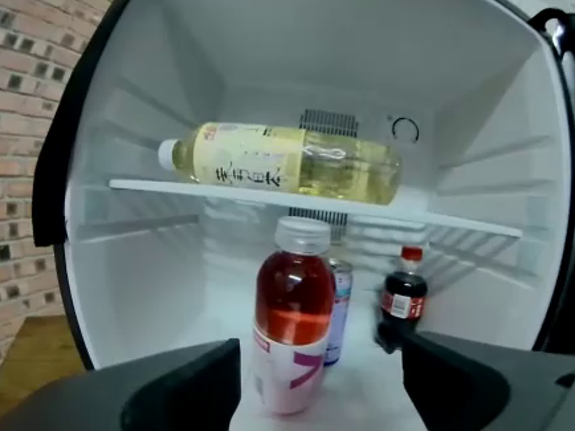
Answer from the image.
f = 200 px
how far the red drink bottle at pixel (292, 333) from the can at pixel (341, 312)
Around 109 mm, point to point.

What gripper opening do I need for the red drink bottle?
My estimate is 59 mm.

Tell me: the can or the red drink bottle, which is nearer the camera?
The closer one is the red drink bottle.

